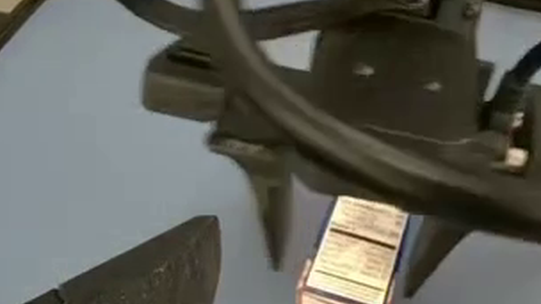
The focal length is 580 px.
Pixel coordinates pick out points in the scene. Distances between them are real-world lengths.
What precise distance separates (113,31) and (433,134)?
15.08 inches

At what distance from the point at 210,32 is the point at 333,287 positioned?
7.31 inches

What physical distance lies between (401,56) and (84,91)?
0.321 meters

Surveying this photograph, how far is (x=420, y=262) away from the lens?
24.0 centimetres

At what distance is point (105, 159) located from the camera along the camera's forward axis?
406 millimetres

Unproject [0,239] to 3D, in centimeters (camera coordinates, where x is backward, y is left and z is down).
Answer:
(-37.4, 15.6, 5.1)

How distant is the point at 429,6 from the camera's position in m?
0.183

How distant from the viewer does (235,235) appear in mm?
366

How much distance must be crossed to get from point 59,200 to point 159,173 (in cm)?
6.1

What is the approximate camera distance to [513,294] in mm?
330

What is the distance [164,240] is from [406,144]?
0.250 ft

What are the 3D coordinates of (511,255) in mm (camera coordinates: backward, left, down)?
(-345, -152, 66)

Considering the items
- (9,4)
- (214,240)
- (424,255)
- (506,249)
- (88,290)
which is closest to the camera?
(88,290)

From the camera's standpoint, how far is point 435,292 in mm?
334

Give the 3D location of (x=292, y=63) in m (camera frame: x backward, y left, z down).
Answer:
(-0.456, -0.019, -0.070)

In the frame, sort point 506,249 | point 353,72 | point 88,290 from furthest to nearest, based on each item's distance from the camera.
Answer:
1. point 506,249
2. point 353,72
3. point 88,290

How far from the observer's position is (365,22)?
18.3 cm

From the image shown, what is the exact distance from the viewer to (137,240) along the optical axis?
367mm

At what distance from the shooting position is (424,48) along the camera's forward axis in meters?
0.175

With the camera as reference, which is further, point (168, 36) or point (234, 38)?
point (168, 36)

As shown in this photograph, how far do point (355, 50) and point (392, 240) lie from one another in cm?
12.5

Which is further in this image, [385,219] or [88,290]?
[385,219]

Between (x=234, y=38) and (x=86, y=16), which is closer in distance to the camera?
(x=234, y=38)
